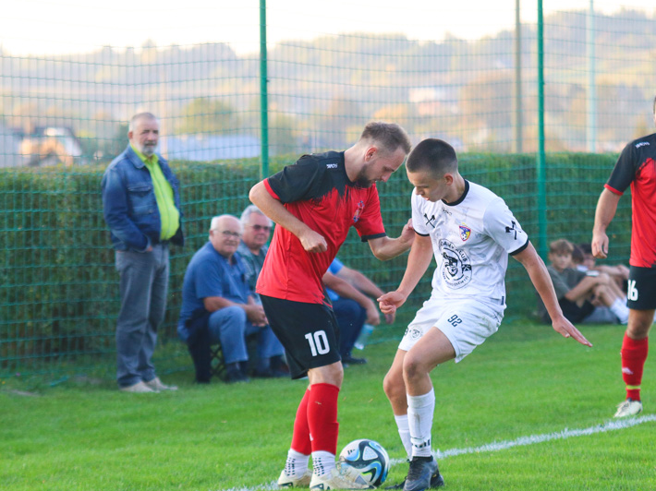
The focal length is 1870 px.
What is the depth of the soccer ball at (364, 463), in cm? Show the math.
Endpoints: (342, 449), (386, 478)
Physical span ≈ 28.4 cm
Span in pixels = sqrt((386 - 342)^2 + (478 - 449)^2) = 53 px
Depth = focal length * physical span / span in pixels = 1870 * 28.4 / 53 = 1002.0 cm
